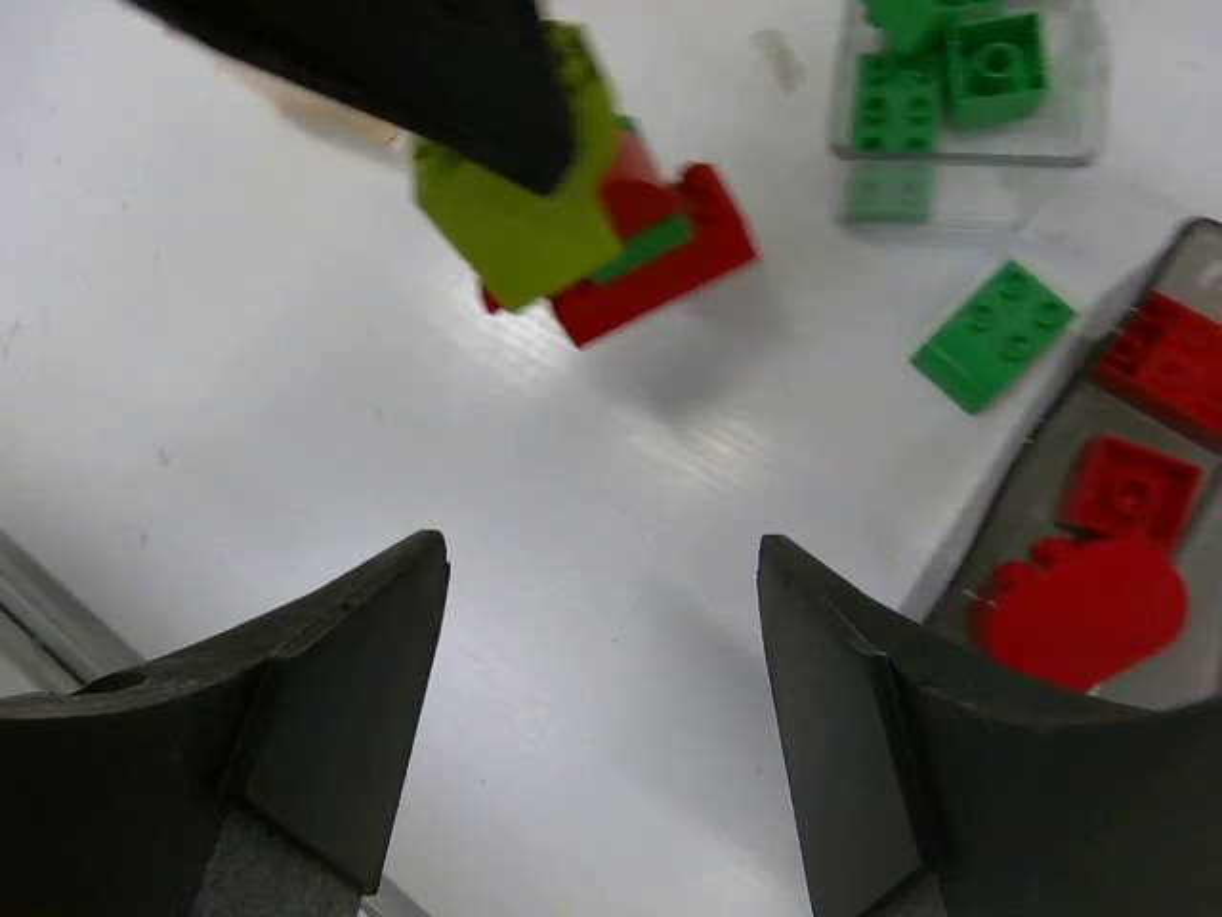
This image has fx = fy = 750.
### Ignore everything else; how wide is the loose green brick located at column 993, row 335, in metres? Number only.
0.032

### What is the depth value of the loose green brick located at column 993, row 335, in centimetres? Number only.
26.8

